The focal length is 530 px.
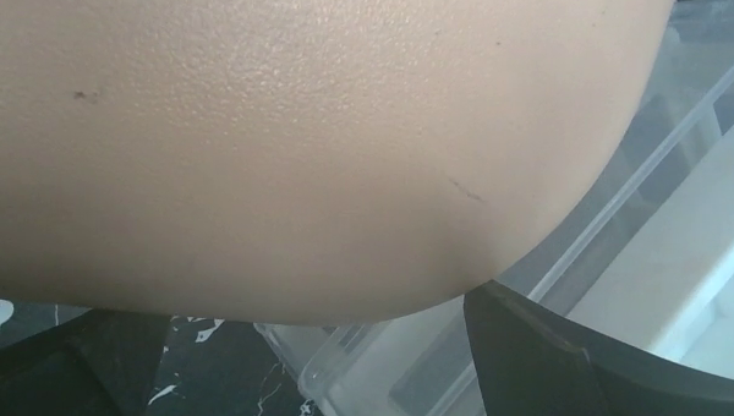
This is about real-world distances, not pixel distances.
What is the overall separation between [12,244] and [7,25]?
30 millimetres

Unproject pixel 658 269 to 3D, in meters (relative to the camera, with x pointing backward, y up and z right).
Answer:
(-0.172, -0.019, 0.090)

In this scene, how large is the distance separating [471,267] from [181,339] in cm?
26.4

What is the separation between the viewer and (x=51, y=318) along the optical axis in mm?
277

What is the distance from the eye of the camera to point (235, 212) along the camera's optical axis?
7.4 cm

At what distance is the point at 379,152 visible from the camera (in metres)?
0.078

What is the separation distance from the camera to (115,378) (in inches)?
4.15

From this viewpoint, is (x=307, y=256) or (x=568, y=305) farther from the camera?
(x=568, y=305)

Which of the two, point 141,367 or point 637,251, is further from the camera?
point 637,251

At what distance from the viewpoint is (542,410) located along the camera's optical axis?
0.098 m

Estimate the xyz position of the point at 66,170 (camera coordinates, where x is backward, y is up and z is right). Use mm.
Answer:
(-63, 5, -37)

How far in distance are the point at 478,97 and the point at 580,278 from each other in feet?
0.438

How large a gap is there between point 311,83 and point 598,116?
57 millimetres

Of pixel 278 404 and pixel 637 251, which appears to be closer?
pixel 637 251

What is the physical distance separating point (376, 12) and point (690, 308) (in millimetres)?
140

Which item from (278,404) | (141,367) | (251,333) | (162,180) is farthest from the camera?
(278,404)

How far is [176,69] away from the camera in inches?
2.42

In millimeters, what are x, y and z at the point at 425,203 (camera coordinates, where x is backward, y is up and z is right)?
(-87, 1, 9)

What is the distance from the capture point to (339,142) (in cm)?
7.4

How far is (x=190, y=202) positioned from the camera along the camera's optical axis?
70 mm

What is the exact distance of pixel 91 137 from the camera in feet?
0.203

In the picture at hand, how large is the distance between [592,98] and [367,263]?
4.8cm

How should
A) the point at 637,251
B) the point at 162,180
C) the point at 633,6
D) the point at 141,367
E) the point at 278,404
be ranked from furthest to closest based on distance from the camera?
the point at 278,404, the point at 637,251, the point at 141,367, the point at 633,6, the point at 162,180
